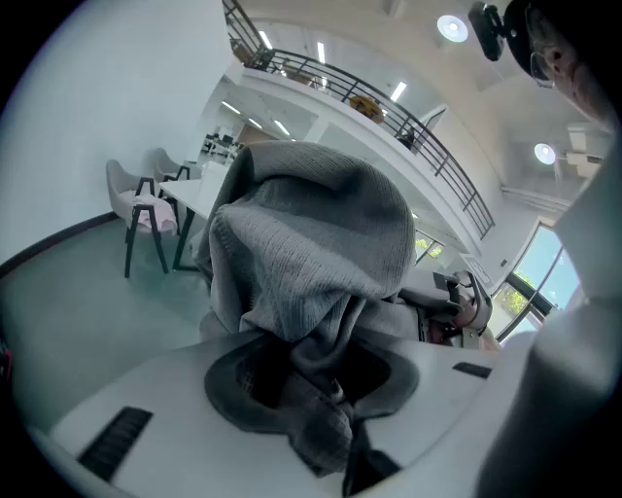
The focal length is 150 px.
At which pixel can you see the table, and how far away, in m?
[199, 195], 0.686 m

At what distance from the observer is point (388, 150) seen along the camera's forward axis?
7.944 ft

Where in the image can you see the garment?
(312, 243)

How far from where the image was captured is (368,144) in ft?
8.03

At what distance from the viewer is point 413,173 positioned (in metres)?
2.52

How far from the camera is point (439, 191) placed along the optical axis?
2.53 meters

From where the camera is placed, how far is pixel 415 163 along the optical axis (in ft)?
7.87
